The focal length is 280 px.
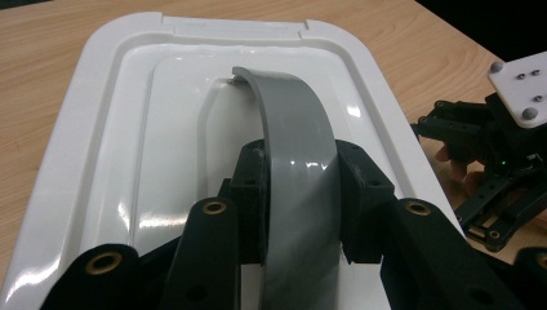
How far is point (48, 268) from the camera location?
0.268 feet

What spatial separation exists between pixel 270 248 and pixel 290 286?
0.01 meters

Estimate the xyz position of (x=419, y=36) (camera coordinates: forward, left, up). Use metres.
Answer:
(0.452, -0.238, 0.192)

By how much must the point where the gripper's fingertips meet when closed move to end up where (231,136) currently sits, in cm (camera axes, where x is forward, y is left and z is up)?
(2.4, 3.0, 1.7)

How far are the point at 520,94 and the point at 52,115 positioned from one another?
0.39 m

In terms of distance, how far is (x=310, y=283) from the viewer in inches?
3.15

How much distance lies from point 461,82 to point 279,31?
0.35m

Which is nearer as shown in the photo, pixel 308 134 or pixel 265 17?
pixel 308 134

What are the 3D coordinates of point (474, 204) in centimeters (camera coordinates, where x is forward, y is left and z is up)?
(19.9, -14.4, -3.5)

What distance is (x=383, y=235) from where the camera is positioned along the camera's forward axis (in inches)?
2.86

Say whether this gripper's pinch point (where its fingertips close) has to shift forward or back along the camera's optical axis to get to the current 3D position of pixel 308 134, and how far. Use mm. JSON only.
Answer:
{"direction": "back", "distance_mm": 23}

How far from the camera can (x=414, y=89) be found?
0.38 m

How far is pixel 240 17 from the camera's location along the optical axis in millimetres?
409

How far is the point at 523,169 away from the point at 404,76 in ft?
0.75

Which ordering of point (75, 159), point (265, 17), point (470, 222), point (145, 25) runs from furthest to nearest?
1. point (265, 17)
2. point (470, 222)
3. point (145, 25)
4. point (75, 159)

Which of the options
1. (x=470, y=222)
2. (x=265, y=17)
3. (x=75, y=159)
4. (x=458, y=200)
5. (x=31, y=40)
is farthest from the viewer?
(x=265, y=17)

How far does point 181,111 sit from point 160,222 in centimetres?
6.3

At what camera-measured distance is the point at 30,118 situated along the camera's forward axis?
0.888 ft

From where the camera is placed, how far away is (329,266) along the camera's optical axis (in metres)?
0.08

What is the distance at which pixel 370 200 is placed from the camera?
74 millimetres

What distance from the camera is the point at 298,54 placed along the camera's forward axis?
18.3cm

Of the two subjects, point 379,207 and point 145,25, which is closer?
point 379,207

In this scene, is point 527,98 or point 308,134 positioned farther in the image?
point 527,98

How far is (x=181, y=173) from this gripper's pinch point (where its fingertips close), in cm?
4.9

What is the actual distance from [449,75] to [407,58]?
66 millimetres

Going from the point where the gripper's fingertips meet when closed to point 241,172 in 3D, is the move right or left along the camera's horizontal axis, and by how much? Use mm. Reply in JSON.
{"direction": "left", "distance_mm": 19}

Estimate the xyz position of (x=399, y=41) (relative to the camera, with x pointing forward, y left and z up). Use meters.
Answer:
(0.435, -0.196, 0.177)
